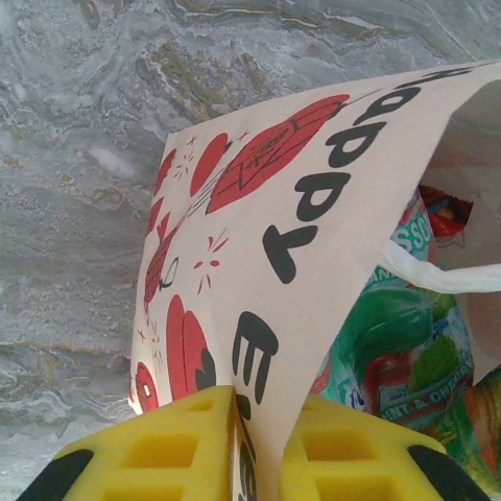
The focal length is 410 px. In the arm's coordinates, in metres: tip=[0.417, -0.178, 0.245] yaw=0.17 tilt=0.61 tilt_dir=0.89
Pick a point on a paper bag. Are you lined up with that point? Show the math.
Paper bag: pixel (281, 198)
Spot straight below the gripper: (192, 360)
Offset right in the picture ≈ 0.010 m
Offset up in the picture ≈ 0.047 m
Picture right, in the arm's axes = (cos(yaw), sin(yaw)) = (cos(0.17), sin(0.17)) = (0.986, 0.169)
Picture up, in the arm's axes = (-sin(yaw), cos(yaw)) = (-0.169, 0.986)
Move = offset right · picture right + offset up · picture up = 0.010 · (0.986, 0.169) + 0.047 · (-0.169, 0.986) = (0.002, 0.048) m
Target = tip + move = (0.417, -0.178) + (0.002, 0.048) = (0.419, -0.130) m
Length of the move = √(0.002² + 0.048²) = 0.048 m
Lined up (within 0.02 m)? 0.048 ≥ 0.02, so no
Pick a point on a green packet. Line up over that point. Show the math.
Green packet: pixel (397, 364)
Spot straight below the gripper: (192, 360)
Offset right in the picture ≈ 0.082 m
Offset up in the picture ≈ -0.013 m
Picture right, in the arm's axes = (cos(yaw), sin(yaw)) = (cos(0.17), sin(0.17)) = (0.986, 0.169)
Picture up, in the arm's axes = (-sin(yaw), cos(yaw)) = (-0.169, 0.986)
Move = offset right · picture right + offset up · picture up = 0.082 · (0.986, 0.169) + (-0.013) · (-0.169, 0.986) = (0.083, 0.001) m
Target = tip + move = (0.417, -0.178) + (0.083, 0.001) = (0.500, -0.177) m
Length of the move = √(0.083² + 0.001²) = 0.083 m
Lined up before the move (within 0.02 m)? 0.083 ≥ 0.02, so no
